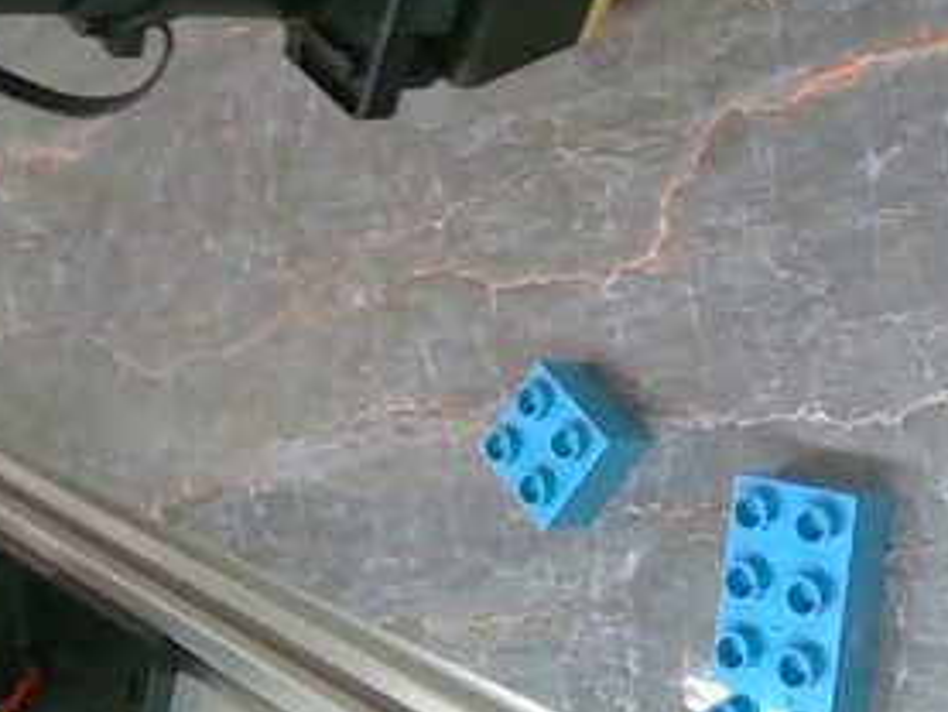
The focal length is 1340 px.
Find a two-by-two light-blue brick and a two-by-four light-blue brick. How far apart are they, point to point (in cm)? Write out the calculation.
Two-by-two light-blue brick: pixel (559, 446), depth ≈ 34.5 cm
Two-by-four light-blue brick: pixel (795, 624), depth ≈ 29.9 cm
Difference in the image plane ≈ 6.3 cm
Depth difference = 34.5 - 29.9 = 4.6 cm
Straight-line distance = sqrt(difference in the image plane^2 + depth difference^2) = sqrt(6.3^2 + 4.6^2) = 7.8 cm
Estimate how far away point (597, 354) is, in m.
0.365
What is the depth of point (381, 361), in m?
0.416
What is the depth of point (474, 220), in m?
0.398
